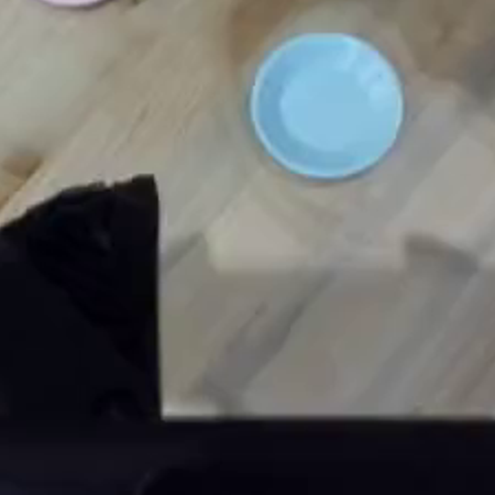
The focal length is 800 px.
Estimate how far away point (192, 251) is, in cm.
42.1
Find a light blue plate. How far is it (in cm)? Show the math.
Position in the image: (326, 95)
Edge pixels: (273, 52), (379, 158)
Apparent size = sqrt((379 - 273)**2 + (158 - 52)**2) = 150 px
True size ~ 7.9 cm
Depth = focal length * true size / apparent size = 800 * 7.9 / 150 = 42.1 cm
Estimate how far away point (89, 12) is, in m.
0.46
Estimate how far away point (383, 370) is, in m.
0.40
